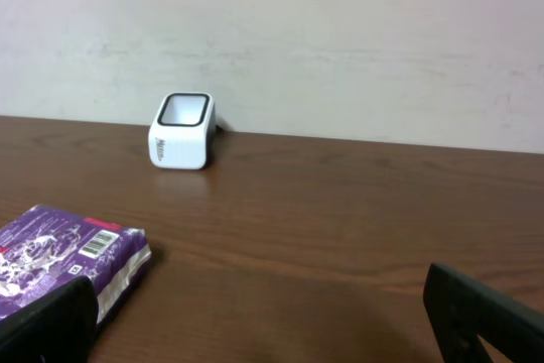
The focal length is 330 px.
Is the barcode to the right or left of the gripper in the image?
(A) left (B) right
A
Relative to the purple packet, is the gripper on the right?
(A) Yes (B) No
A
